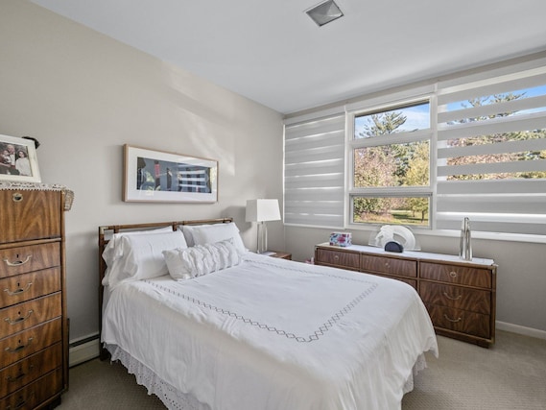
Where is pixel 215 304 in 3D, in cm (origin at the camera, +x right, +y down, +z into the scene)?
(-35, 60, 160)

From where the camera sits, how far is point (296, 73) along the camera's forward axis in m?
2.94

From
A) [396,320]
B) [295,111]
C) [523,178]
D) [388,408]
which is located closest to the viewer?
[388,408]

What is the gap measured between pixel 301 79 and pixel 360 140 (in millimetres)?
1168

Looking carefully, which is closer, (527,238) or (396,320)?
(396,320)

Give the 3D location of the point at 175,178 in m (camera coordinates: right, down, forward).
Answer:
(-1.01, -0.28, 2.75)

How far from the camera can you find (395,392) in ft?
4.12

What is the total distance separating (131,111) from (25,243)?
1444 millimetres

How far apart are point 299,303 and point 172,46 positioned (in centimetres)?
244

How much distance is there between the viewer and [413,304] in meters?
1.83

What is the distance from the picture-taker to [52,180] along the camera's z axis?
77.8 inches

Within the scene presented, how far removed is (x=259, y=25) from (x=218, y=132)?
136 centimetres

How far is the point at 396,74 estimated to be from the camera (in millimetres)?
2979

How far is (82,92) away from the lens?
84.5 inches

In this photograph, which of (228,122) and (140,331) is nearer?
(140,331)

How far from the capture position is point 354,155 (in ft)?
12.3

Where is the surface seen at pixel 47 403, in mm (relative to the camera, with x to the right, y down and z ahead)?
(-1354, 1192, 1591)

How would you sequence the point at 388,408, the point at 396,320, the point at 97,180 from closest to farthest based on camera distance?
the point at 388,408
the point at 396,320
the point at 97,180

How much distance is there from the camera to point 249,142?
12.1 feet

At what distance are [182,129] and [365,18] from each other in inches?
76.7

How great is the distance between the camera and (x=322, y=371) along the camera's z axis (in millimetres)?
1007

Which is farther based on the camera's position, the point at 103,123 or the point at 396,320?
the point at 103,123

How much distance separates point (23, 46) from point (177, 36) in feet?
3.52
